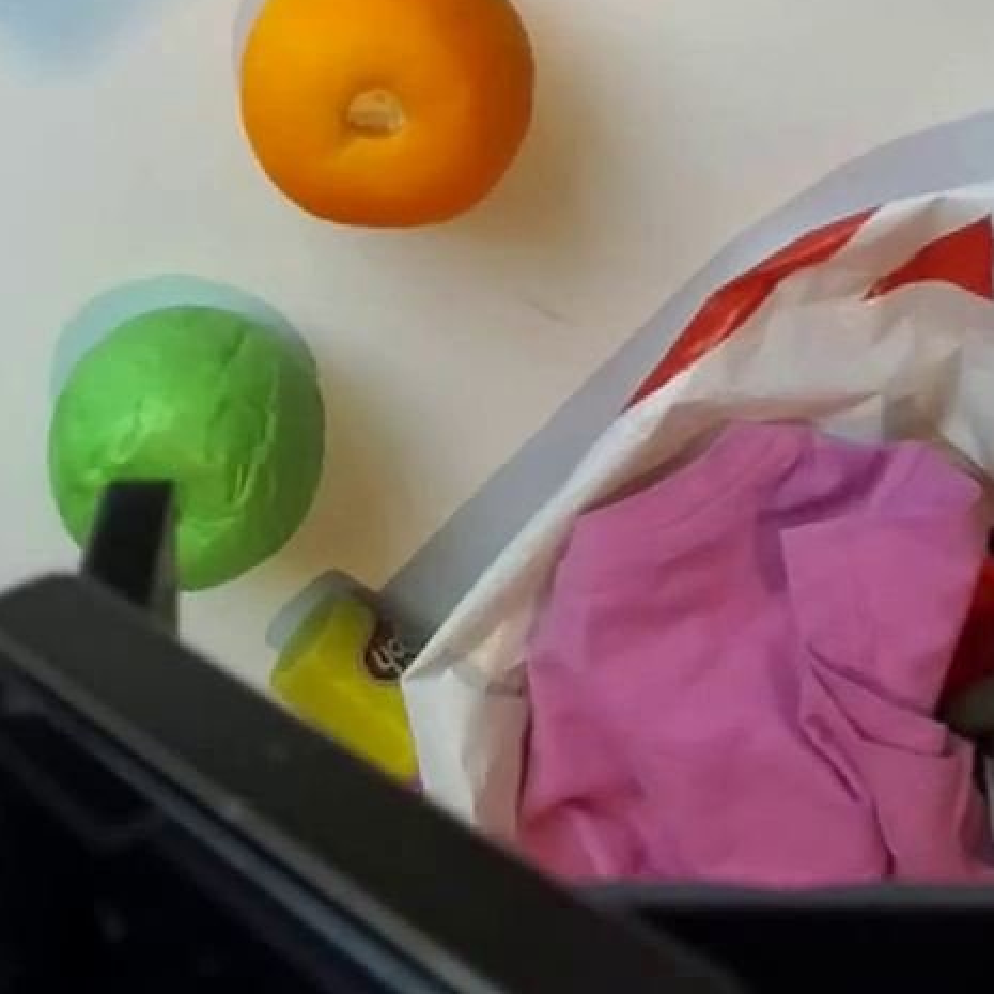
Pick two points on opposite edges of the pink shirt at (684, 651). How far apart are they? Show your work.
True size ≈ 11.7 cm
Edges: (526, 647), (953, 660)
Apparent size = √((953 - 526)² + (660 - 647)²) = 427 px
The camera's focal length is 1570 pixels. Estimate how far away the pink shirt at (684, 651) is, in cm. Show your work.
Distance from the camera = focal length × true size / apparent size = 1570 × 11.7 / 427 = 43.0 cm
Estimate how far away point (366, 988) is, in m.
0.080
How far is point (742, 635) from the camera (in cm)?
44.4
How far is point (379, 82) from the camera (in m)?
0.375
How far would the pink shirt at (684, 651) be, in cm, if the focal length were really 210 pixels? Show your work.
Distance from the camera = focal length × true size / apparent size = 210 × 11.7 / 427 = 5.8 cm
